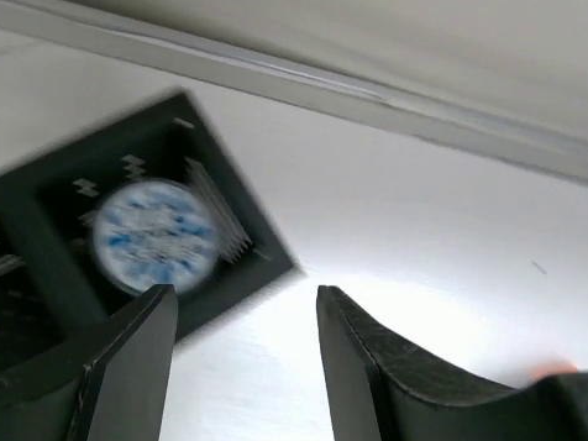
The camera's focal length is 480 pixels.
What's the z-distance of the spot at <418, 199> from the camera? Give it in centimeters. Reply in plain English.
The picture puts the spot at <418, 199> at a depth of 40.4 cm.
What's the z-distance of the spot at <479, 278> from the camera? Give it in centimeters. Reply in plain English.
The picture puts the spot at <479, 278> at a depth of 39.8 cm.
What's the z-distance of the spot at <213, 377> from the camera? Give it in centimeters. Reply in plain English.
The picture puts the spot at <213, 377> at a depth of 32.5 cm.
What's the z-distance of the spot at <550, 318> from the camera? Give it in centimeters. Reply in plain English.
The picture puts the spot at <550, 318> at a depth of 40.5 cm.
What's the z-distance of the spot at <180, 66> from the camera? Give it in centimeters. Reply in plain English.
The picture puts the spot at <180, 66> at a depth of 39.4 cm.
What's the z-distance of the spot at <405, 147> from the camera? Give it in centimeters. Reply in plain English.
The picture puts the spot at <405, 147> at a depth of 41.5 cm.
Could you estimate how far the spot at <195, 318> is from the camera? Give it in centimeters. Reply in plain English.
Measured from the camera, the spot at <195, 318> is 20.7 cm away.
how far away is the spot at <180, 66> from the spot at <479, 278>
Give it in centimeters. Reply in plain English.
The spot at <180, 66> lies at a distance from the spot at <479, 278> of about 29.8 cm.
